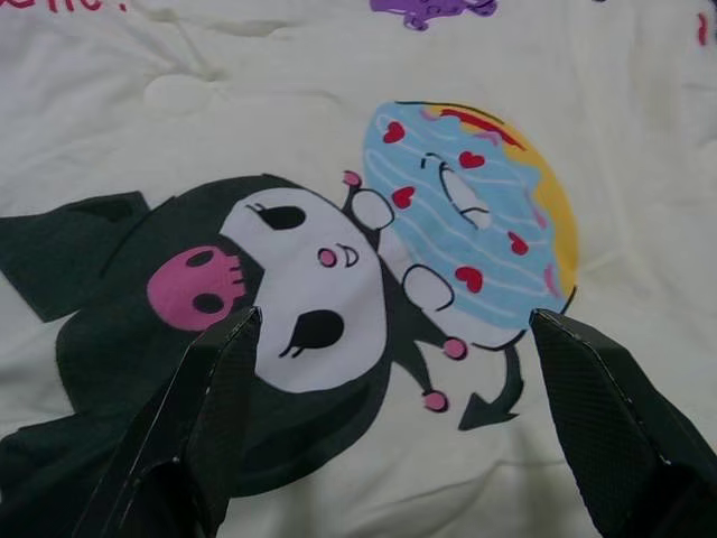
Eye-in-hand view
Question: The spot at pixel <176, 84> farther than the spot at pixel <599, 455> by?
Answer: Around 18.5 centimeters

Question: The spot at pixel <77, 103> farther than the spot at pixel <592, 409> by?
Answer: Around 15.9 centimeters

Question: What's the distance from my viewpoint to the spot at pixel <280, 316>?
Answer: Around 19.3 centimeters

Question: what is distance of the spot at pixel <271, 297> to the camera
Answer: Around 19.7 centimeters

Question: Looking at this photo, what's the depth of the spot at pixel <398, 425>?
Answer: Around 17.7 centimeters

